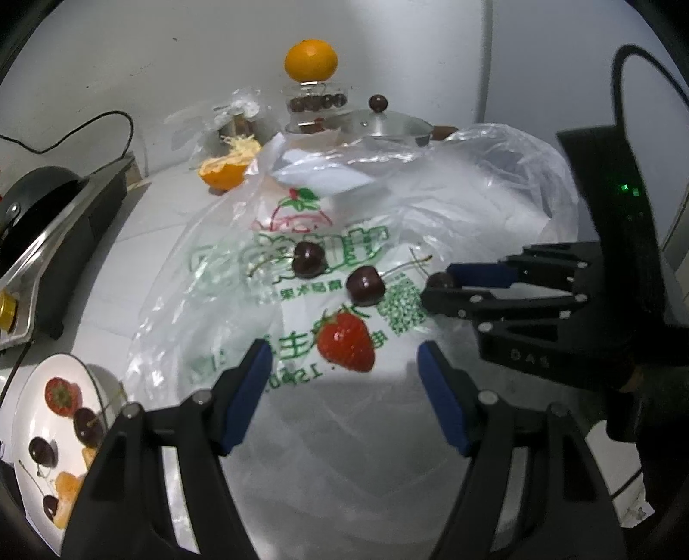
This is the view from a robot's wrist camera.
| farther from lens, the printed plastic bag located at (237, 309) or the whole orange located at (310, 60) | whole orange |
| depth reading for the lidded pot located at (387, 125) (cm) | 35.3 |
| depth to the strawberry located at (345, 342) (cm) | 14.9 |
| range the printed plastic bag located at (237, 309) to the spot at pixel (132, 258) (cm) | 19.4 |
